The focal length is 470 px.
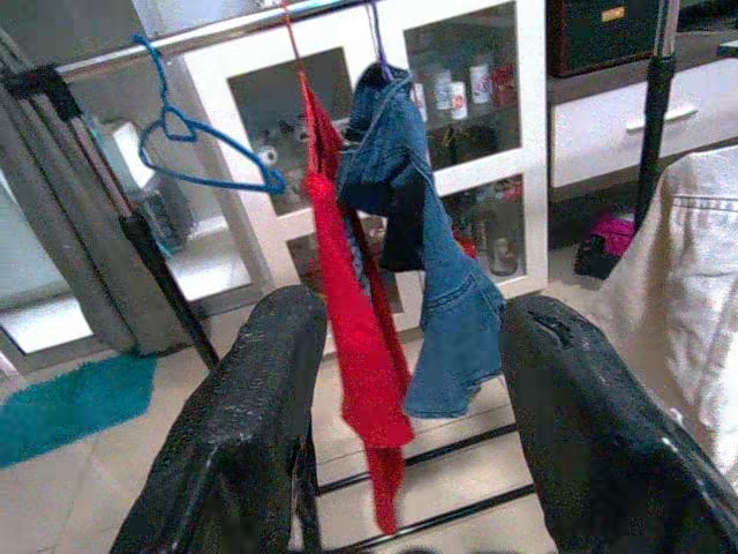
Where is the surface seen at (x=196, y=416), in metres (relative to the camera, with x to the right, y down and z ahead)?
(-0.024, 0.019, 0.063)

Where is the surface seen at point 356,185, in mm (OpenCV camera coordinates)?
(-18, -98, 492)

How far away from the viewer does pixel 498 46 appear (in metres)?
0.95

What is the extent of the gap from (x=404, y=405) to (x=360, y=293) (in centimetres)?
14.9

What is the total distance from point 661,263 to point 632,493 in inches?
14.87

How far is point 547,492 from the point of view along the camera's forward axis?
0.08m

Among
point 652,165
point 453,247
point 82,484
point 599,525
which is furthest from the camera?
point 82,484

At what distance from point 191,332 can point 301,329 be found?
1.704ft

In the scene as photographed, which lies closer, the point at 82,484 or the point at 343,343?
the point at 343,343

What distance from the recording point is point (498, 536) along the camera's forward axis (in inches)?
31.94

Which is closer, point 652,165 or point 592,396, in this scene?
point 592,396

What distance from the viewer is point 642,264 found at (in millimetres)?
392

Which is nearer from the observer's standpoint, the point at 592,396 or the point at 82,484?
the point at 592,396

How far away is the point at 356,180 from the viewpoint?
0.49 m

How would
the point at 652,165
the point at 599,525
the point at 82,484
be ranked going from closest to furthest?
the point at 599,525 < the point at 652,165 < the point at 82,484

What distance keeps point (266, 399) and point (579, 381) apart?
1.81 inches

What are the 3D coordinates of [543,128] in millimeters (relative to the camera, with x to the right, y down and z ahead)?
(375, -330, 1019)

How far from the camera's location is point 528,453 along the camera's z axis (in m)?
0.09

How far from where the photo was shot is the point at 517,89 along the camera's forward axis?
3.192 feet

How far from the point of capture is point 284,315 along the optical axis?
8.4 centimetres

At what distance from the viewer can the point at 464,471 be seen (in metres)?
0.91

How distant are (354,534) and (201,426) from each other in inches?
35.68

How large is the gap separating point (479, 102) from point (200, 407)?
1049mm
